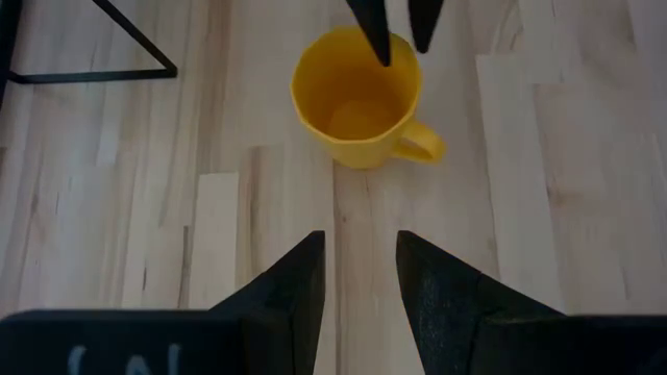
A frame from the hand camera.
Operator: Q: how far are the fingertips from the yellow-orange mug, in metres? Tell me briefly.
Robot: Something like 0.220 meters.
